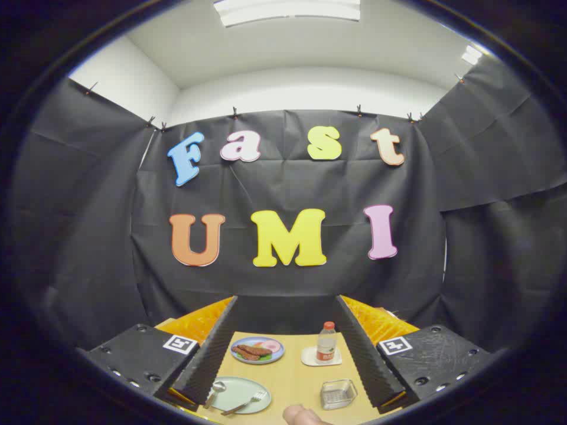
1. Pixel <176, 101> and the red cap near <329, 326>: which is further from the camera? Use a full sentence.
Measured from the camera, the farther of pixel <176, 101> and the red cap near <329, 326> is pixel <176, 101>.
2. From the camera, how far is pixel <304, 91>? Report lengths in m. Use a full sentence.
From the lens, pixel <304, 91> is about 1.092 metres away.
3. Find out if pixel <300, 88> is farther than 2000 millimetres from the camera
No.
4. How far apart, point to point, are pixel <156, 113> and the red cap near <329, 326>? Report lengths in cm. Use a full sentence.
Measured in 3D, the distance from pixel <156, 113> to the red cap near <329, 326> is 190.1 centimetres.
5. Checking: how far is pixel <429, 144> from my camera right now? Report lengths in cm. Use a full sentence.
From the viewpoint of this photo, pixel <429, 144> is 78.5 centimetres away.
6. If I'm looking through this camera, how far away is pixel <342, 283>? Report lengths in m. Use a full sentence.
From the viewpoint of this photo, pixel <342, 283> is 0.794 metres away.
